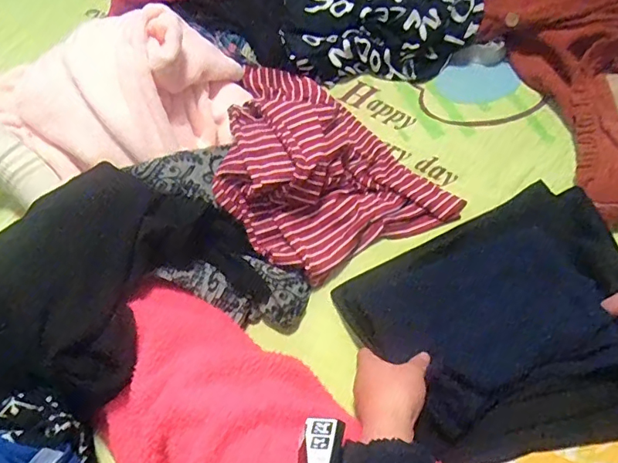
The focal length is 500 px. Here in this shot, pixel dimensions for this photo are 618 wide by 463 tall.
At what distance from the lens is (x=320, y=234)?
59.7cm

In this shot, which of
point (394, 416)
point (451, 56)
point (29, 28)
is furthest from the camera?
point (29, 28)

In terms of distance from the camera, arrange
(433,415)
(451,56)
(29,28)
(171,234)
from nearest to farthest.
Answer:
(433,415), (171,234), (451,56), (29,28)

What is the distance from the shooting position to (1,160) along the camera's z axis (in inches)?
24.10

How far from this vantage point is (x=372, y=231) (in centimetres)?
60.8

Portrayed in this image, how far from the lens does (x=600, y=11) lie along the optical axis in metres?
0.65

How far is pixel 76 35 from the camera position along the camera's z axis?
0.62m

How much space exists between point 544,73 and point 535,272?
1.006ft

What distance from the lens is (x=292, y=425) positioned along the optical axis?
16.27 inches

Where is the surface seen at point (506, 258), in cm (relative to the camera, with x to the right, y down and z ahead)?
(22.5, 3.0, 56.8)

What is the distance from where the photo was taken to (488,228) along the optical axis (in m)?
0.59

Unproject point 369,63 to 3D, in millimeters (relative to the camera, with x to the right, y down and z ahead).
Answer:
(89, -248, 734)

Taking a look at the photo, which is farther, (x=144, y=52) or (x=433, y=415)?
(x=144, y=52)

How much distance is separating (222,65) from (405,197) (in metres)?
0.30

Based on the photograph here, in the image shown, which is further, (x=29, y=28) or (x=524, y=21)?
(x=29, y=28)

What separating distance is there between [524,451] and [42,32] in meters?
0.94

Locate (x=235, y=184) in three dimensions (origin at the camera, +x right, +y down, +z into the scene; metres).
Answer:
(-0.084, -0.054, 0.569)

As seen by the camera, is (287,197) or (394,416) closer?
(394,416)

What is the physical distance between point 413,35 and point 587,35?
9.01 inches

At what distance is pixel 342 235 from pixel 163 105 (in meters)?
0.26

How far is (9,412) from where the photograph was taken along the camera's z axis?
0.47m

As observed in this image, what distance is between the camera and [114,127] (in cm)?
57.8

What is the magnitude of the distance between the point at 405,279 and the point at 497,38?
38.5 cm
